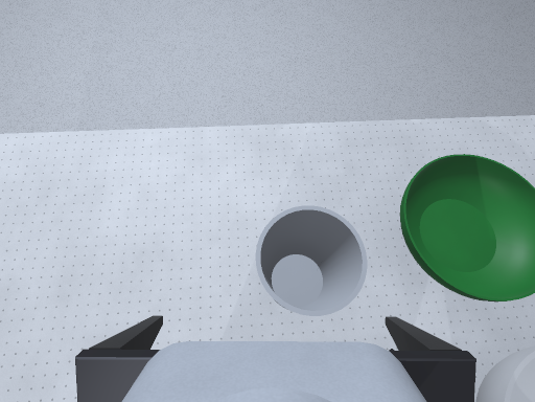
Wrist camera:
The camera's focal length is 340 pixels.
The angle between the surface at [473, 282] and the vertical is 58 degrees.
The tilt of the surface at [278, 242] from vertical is 8 degrees.
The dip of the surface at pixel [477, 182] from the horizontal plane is 43 degrees.
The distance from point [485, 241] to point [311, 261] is 16 centimeters.
